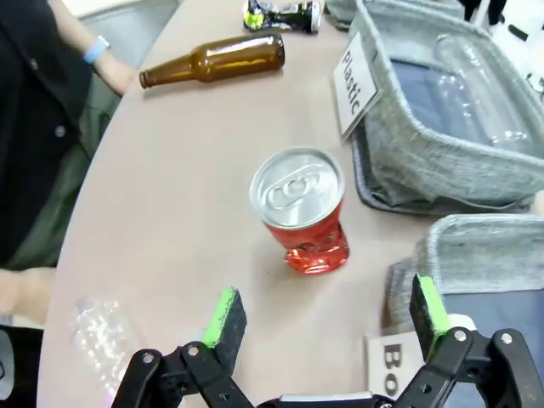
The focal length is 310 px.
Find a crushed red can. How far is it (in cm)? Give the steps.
Position in the image: (297, 187)
Endpoints: (257, 213), (340, 208)
Apparent size = √((340 − 257)² + (213 − 208)²) = 83 px
Real size ≈ 4.4 cm
Distance = focal length × real size ÷ apparent size = 310 × 4.4 ÷ 83 = 16.4 cm
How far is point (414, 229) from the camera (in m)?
0.277
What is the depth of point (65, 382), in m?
0.211
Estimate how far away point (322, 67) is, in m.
0.399
